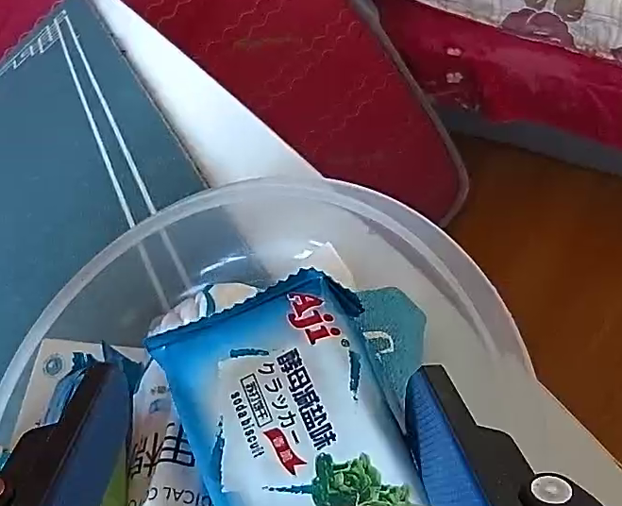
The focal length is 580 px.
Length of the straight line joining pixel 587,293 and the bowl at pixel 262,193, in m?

0.820

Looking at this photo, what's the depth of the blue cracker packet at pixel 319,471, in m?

0.117

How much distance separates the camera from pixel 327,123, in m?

0.954

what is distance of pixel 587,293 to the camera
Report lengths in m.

0.891

